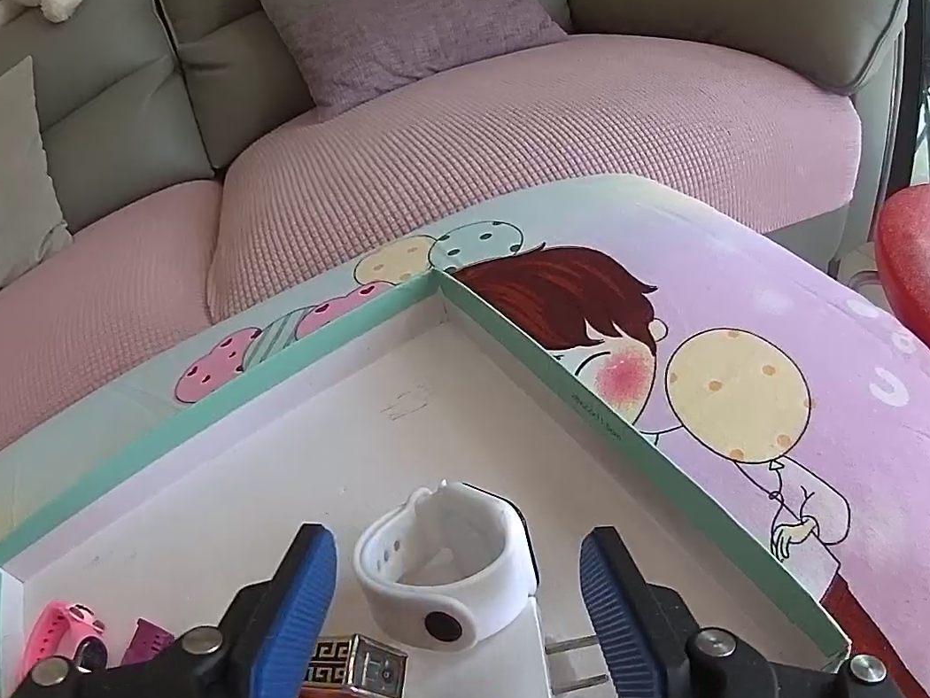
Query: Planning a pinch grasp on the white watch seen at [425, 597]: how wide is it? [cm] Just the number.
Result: 4.4
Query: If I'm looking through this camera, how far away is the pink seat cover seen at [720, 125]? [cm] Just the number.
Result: 45.2
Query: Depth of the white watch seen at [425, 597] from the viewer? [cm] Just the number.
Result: 12.3
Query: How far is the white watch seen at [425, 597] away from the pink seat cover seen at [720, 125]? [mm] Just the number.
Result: 534
